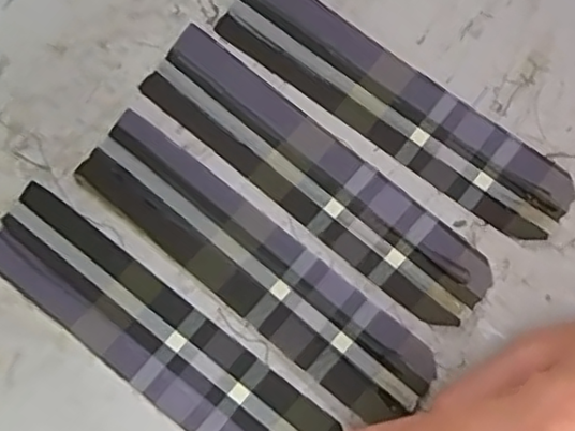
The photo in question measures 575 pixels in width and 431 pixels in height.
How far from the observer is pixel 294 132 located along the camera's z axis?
256 millimetres

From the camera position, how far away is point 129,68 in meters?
0.271

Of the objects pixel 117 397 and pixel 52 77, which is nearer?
pixel 117 397

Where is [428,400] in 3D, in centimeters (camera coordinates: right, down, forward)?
(4.7, 6.1, 23.0)

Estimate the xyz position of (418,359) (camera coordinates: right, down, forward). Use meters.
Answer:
(0.044, 0.048, 0.234)

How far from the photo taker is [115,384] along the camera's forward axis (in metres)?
0.248

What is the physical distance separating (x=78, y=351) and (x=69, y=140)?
7.5 centimetres

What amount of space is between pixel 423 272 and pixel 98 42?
147mm

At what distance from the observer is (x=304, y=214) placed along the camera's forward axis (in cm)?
24.9

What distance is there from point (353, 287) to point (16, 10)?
16.5 cm

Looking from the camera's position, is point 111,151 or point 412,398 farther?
point 111,151

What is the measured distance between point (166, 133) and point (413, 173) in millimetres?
90

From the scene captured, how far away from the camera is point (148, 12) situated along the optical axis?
274 mm

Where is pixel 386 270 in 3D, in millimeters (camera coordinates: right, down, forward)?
(34, 19, 240)

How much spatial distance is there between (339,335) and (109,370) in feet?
0.252

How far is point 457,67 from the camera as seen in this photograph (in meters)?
0.251

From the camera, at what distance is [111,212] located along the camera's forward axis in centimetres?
26.2

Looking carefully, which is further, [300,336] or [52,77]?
[52,77]

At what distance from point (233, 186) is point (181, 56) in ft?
0.175

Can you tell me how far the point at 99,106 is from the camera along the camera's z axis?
0.270 m

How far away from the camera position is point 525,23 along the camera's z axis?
0.248 meters
